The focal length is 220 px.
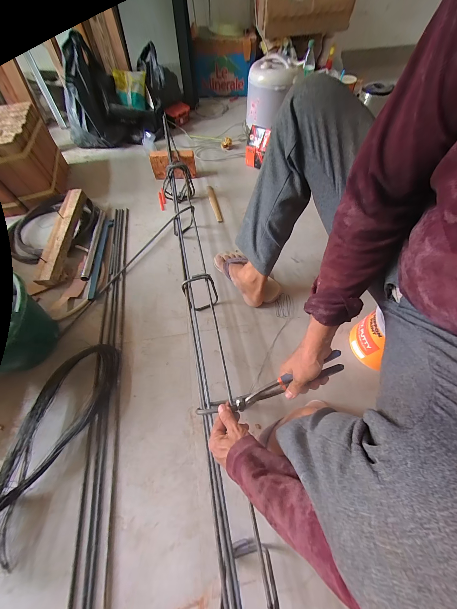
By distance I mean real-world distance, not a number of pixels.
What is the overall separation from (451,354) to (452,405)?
0.09 m

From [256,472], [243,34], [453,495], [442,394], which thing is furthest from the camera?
[243,34]

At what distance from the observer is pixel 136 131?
1.05 metres

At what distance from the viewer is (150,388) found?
1.866ft

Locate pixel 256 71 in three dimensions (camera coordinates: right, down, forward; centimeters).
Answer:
(13.5, -112.6, 103.8)

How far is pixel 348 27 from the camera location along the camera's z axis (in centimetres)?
130.5

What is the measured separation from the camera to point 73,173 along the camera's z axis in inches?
38.10

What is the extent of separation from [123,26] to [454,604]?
70.19 inches

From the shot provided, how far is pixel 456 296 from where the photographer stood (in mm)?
209

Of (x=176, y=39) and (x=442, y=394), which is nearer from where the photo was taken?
(x=442, y=394)

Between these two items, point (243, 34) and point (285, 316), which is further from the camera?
point (243, 34)

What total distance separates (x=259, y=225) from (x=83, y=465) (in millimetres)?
695

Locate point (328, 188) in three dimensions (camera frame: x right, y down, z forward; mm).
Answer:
(185, -215, 398)

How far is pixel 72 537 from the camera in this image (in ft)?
1.42

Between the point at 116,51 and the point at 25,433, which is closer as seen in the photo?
the point at 25,433

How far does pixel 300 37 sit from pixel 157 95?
104.8cm

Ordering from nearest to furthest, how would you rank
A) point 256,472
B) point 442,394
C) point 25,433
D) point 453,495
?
point 453,495, point 442,394, point 256,472, point 25,433

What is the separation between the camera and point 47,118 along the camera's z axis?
117.7 cm

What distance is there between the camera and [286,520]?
25.6 centimetres

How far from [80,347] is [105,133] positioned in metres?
1.01

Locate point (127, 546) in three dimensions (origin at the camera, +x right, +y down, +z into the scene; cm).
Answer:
(-20.1, 48.2, 42.8)

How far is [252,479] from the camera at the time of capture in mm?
302

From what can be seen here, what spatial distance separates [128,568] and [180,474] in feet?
0.55
